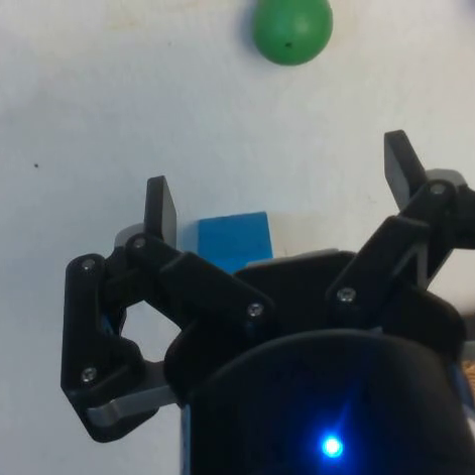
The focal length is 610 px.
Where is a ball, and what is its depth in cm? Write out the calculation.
Location: (292, 28)
Opposite edges: (252, 32), (331, 32)
Apparent span = 331 - 252 = 79 px
Physical span ≈ 4.2 cm
Distance from the camera = focal length * physical span / apparent span = 610 * 4.2 / 79 = 32.4 cm
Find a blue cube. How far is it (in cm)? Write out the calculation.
Location: (230, 239)
Opposite edges: (198, 248), (269, 239)
Apparent span = sqrt((269 - 198)^2 + (248 - 239)^2) = 72 px
Physical span ≈ 4.8 cm
Distance from the camera = focal length * physical span / apparent span = 610 * 4.8 / 72 = 40.7 cm
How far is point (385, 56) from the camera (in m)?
0.368
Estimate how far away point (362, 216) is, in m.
0.437
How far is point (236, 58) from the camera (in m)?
0.370
